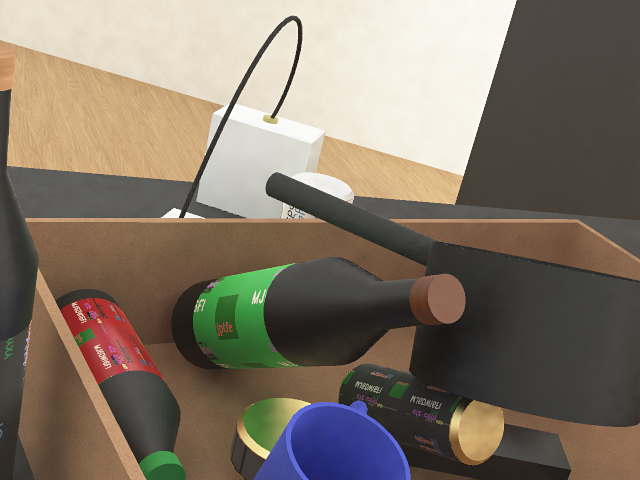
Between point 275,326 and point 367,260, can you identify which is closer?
point 275,326

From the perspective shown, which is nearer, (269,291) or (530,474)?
(269,291)

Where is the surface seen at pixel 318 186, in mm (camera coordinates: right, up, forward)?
(-1, 52, 942)

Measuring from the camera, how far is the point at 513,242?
0.994m

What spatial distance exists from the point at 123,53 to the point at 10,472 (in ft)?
11.490

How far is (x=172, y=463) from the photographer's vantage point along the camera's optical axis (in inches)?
24.40

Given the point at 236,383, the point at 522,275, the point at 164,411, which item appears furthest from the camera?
the point at 236,383

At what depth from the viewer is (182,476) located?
629 millimetres

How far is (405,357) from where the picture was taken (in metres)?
0.918

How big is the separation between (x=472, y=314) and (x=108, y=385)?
0.250 metres

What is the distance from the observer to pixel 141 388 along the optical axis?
2.150 feet

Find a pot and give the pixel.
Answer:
(511, 322)

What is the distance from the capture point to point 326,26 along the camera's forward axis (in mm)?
3681

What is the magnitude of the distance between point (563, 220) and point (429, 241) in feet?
1.100

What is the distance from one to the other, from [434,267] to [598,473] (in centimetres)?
27.2

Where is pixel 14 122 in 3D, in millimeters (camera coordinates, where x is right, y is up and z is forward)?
(-1004, 386, 3179)

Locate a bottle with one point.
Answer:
(304,314)

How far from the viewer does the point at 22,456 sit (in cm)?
67.2

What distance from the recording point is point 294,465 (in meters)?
0.525
